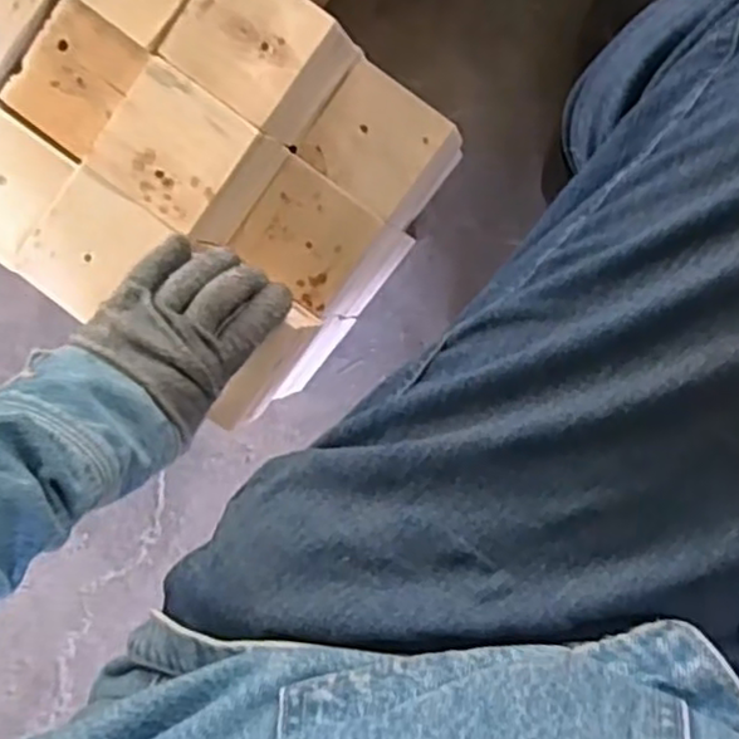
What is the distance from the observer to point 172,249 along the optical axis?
561 mm

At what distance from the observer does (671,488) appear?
28.5 cm

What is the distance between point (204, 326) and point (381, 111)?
0.230 metres

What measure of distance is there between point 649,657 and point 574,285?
133 mm

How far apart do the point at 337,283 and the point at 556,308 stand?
367mm

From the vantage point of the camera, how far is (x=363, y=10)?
770 mm

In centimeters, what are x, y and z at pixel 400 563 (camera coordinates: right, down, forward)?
(1.3, 7.3, 30.8)

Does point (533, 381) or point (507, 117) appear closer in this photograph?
point (533, 381)

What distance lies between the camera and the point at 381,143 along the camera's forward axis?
630 mm

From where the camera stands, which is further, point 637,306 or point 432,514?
point 432,514

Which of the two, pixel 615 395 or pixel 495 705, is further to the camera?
pixel 615 395

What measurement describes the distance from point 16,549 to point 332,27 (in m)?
0.384

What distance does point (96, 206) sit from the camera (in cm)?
59.4

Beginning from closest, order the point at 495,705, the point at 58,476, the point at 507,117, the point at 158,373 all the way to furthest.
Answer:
the point at 495,705 < the point at 58,476 < the point at 158,373 < the point at 507,117

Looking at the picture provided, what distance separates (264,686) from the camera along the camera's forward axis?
0.289 meters

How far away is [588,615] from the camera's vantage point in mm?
286

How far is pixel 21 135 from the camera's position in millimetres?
603

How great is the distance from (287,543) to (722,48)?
0.256 m

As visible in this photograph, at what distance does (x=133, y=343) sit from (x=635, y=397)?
35.1 centimetres

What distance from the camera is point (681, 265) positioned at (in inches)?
10.47

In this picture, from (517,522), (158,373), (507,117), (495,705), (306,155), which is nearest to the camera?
(495,705)

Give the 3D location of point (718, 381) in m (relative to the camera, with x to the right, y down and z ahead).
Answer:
(0.119, 0.004, 0.263)

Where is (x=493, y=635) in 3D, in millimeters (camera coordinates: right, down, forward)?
(45, 94, 287)
